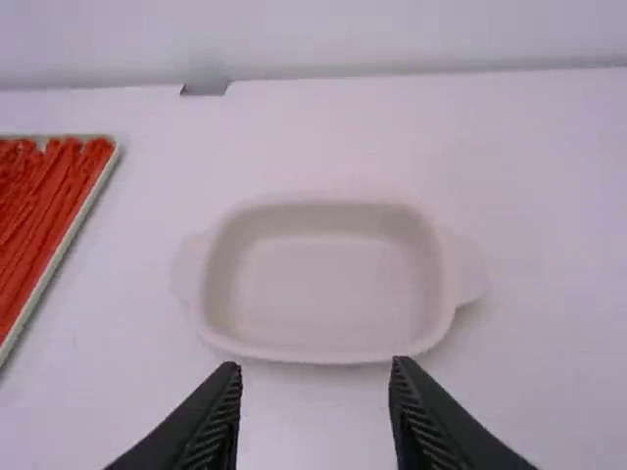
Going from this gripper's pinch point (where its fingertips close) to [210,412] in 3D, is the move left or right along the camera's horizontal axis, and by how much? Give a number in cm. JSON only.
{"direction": "left", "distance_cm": 1.9}

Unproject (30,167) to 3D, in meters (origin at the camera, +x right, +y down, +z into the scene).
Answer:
(-0.332, -0.084, 0.444)

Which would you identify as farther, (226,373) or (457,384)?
(457,384)

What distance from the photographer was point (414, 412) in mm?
74

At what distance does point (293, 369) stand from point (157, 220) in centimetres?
21.2

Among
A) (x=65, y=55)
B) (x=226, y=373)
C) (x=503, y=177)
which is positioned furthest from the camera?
(x=65, y=55)

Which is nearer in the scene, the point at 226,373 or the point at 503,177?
the point at 226,373

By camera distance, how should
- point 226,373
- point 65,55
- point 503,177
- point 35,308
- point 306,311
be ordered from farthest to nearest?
point 65,55 → point 503,177 → point 35,308 → point 306,311 → point 226,373

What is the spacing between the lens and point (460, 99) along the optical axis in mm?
467

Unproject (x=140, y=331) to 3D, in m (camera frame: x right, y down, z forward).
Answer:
(-0.146, 0.077, 0.321)

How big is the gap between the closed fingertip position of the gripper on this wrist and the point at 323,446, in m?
0.195

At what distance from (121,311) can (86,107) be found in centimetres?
34.3

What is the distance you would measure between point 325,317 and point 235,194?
0.560 ft

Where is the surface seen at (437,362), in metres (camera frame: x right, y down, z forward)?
(0.091, 0.091, 0.283)

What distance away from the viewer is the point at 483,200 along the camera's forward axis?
0.371 m

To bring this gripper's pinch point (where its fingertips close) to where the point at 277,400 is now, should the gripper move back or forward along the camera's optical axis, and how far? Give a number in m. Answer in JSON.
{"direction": "forward", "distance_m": 0.184}

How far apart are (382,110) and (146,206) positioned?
294mm

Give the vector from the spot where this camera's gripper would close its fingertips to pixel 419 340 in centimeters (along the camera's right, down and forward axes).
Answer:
(7.2, 3.5, 17.0)

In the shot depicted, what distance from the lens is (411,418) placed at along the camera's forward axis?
7.6cm

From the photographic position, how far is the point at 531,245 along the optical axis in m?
0.337

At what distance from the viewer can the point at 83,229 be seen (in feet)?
1.289

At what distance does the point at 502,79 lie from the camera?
485mm

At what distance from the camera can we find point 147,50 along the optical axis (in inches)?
20.77

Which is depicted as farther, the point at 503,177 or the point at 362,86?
the point at 362,86

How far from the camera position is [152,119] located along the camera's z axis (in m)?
0.495

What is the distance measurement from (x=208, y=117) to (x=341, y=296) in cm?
30.7

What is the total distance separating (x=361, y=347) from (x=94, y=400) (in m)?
0.208
